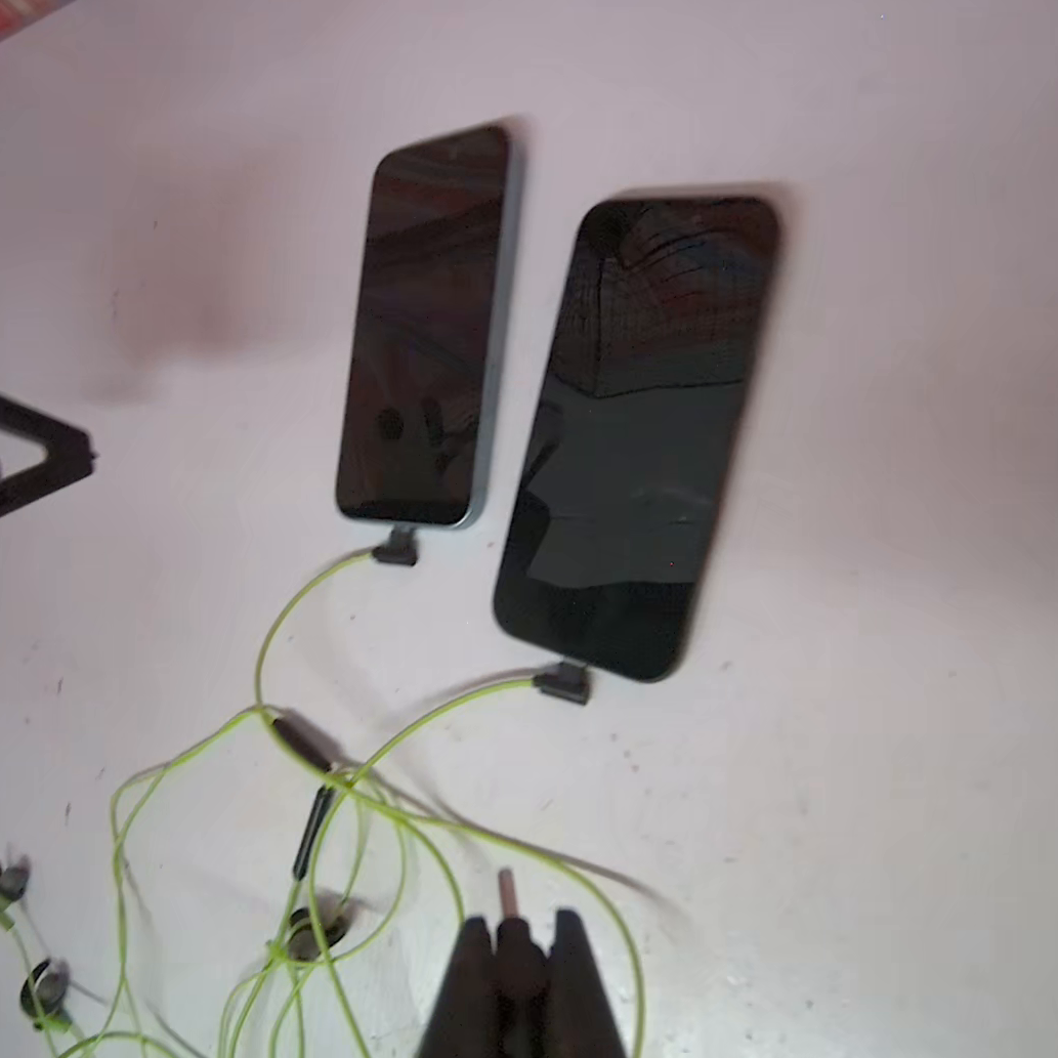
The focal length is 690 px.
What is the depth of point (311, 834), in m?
0.281
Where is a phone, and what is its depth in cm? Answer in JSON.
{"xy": [641, 400], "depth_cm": 23.3}
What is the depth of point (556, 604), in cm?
24.1
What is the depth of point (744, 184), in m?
0.230
